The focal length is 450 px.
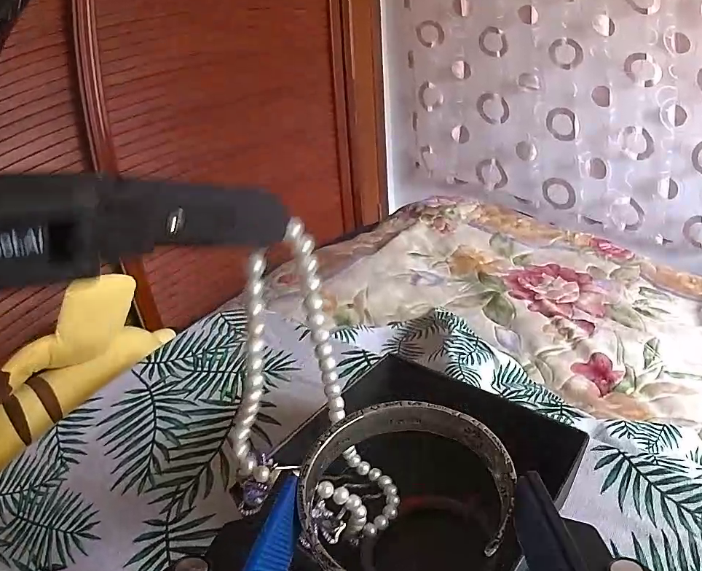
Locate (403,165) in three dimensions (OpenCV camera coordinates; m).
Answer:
(0.256, -0.635, 2.288)

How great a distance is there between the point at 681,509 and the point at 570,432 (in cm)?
10.5

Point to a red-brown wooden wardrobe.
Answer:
[207, 61]

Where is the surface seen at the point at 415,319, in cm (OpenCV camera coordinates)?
(12.8, 6.7, 88.4)

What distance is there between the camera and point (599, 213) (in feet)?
5.692

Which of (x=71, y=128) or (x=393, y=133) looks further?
(x=393, y=133)

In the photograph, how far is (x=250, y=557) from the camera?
0.076 m

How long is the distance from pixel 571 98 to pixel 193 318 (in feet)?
5.408

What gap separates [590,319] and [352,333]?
0.502 m

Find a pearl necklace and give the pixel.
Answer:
(317,316)

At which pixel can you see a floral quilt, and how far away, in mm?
[593,316], 858 mm

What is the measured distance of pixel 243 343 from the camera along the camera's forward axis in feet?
1.315

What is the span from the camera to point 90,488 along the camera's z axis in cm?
26.4

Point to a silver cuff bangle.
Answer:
(404, 506)

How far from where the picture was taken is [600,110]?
1.547 m

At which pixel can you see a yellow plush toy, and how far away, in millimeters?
(69, 360), 555 millimeters

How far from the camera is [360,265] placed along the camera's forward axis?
1.043 m

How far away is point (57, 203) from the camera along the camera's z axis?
0.077 m

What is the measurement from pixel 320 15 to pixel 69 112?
689 mm

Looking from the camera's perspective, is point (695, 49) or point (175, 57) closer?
point (175, 57)

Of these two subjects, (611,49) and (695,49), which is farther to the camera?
(611,49)

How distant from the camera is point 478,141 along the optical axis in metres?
1.972
